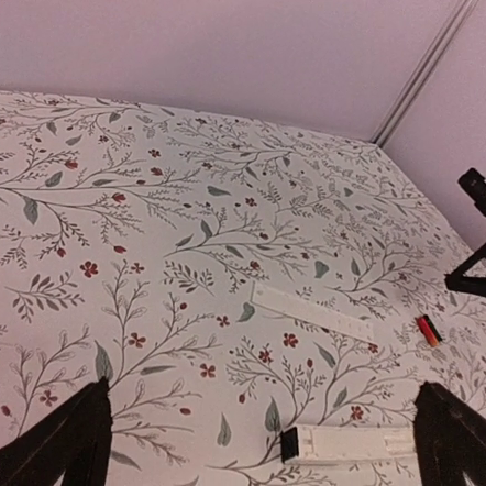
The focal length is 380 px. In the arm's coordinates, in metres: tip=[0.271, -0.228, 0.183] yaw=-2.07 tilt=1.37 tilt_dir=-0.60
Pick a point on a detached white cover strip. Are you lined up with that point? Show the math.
Detached white cover strip: pixel (268, 298)
Where the gripper would land if it went straight down: below the picture
Offset right in the picture ≈ 0.092 m
Offset up in the picture ≈ 0.202 m
Picture right, in the arm's axes = (cos(yaw), sin(yaw)) = (cos(-2.07), sin(-2.07)) = (-0.479, -0.878)
Picture up, in the arm's axes = (-sin(yaw), cos(yaw)) = (0.878, -0.479)
Move = offset right × picture right + offset up × picture up = 0.092 × (-0.479, -0.878) + 0.202 × (0.878, -0.479) = (0.133, -0.178) m
Goal = tip + move = (0.271, -0.228) + (0.133, -0.178) = (0.404, -0.406) m
Length of the move = √(0.133² + (-0.178)²) = 0.222 m
Lined up (within 0.02 m)? 0.222 ≥ 0.02, so no
